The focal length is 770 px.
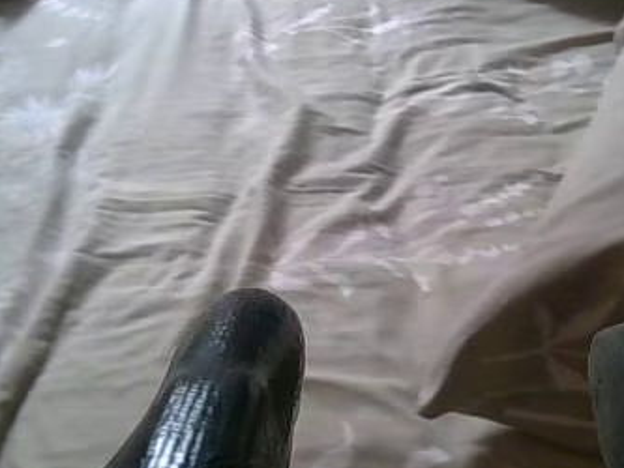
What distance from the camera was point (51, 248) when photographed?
65.6 cm

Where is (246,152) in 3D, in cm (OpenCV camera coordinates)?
(-6.0, -7.4, 72.6)

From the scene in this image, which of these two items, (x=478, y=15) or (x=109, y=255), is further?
(x=478, y=15)

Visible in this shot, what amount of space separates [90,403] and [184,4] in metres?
0.596

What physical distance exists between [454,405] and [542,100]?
0.402 metres

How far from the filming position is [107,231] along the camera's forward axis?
2.178 ft

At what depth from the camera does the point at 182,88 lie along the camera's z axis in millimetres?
832

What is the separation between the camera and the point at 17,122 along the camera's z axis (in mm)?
830

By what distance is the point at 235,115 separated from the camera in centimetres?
77.8

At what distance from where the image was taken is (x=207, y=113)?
0.788 m

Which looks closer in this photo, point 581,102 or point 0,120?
point 581,102

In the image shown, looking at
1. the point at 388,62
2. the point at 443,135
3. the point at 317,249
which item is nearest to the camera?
the point at 317,249

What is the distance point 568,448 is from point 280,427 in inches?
14.99

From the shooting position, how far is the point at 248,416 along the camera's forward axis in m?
0.071

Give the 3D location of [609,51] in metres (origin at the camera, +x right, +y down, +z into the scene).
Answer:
(0.306, -0.188, 0.762)

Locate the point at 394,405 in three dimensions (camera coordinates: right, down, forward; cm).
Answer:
(5.2, 10.9, 47.1)

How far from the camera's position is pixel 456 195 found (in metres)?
0.637

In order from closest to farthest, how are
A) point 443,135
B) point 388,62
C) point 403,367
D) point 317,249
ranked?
point 403,367 < point 317,249 < point 443,135 < point 388,62

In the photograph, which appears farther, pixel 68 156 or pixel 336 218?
pixel 68 156

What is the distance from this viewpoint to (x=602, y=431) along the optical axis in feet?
0.324

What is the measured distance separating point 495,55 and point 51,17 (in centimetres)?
56.4

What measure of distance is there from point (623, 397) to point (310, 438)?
0.390m

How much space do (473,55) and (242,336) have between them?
0.762m
